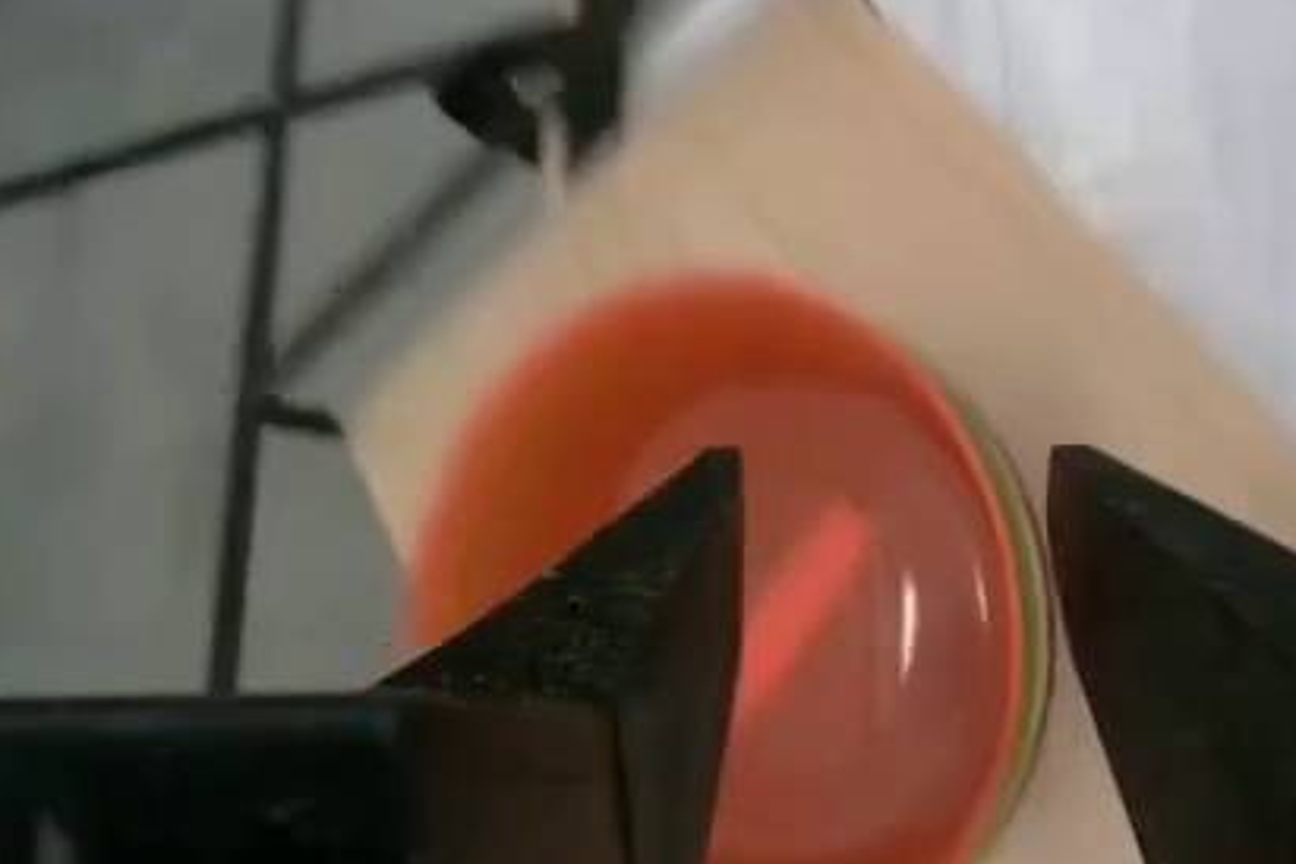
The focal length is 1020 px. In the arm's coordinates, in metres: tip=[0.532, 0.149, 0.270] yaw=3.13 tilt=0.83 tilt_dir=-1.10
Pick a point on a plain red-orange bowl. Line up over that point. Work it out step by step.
Plain red-orange bowl: pixel (714, 357)
Where the gripper would land: (1018, 546)
Gap right in the picture: about -0.066 m
Gap up in the picture: about 0.044 m
Picture right, in the arm's axes = (cos(yaw), sin(yaw)) = (cos(3.13), sin(3.13)) = (-1.000, 0.012)
Picture up, in the arm's axes = (-sin(yaw), cos(yaw)) = (-0.012, -1.000)
Move = gap right * picture right + gap up * picture up = -0.066 * (-1.000, 0.012) + 0.044 * (-0.012, -1.000) = (0.065, -0.045) m
Target = tip + move = (0.532, 0.149) + (0.065, -0.045) = (0.597, 0.104) m
Distance to move = sqrt(0.065^2 + (-0.045)^2) = 0.079 m
Already lined up (within 0.02 m)? 0.079 >= 0.02, so no
